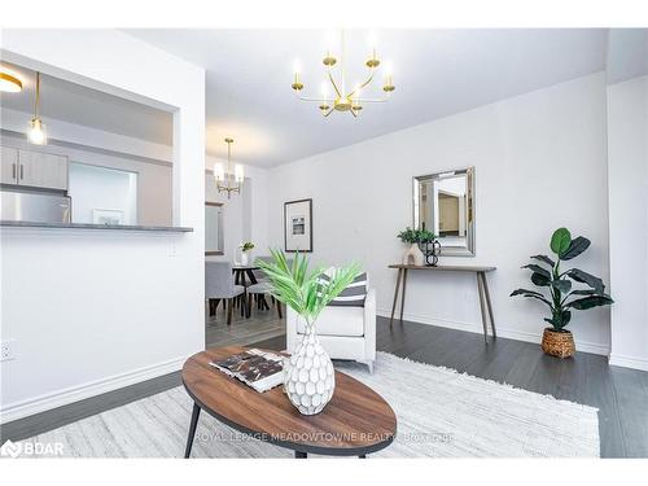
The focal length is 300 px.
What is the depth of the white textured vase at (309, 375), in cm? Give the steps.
Endpoints: (306, 323), (313, 415)
Actual span ≈ 32.7 cm
Apparent span = √((313 - 306)² + (415 - 323)²) = 92 px
Distance = focal length × actual span / apparent span = 300 × 32.7 / 92 = 106.6 cm
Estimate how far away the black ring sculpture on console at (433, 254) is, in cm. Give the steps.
Endpoints: (434, 239), (431, 266)
Actual span ≈ 33.6 cm
Apparent span = √((434 - 431)² + (266 - 239)²) = 27 px
Distance = focal length × actual span / apparent span = 300 × 33.6 / 27 = 373.3 cm
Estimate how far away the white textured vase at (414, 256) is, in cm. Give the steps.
Endpoints: (415, 243), (415, 265)
Actual span ≈ 27.7 cm
Apparent span = 265 - 243 = 22 px
Distance = focal length × actual span / apparent span = 300 × 27.7 / 22 = 377.7 cm
